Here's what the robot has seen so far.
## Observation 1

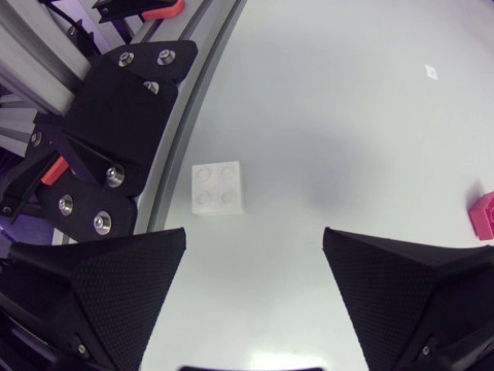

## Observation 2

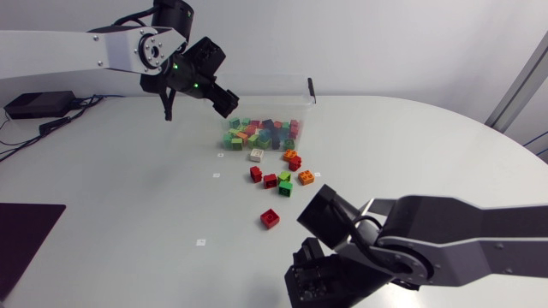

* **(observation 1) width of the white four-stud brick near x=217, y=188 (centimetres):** 3
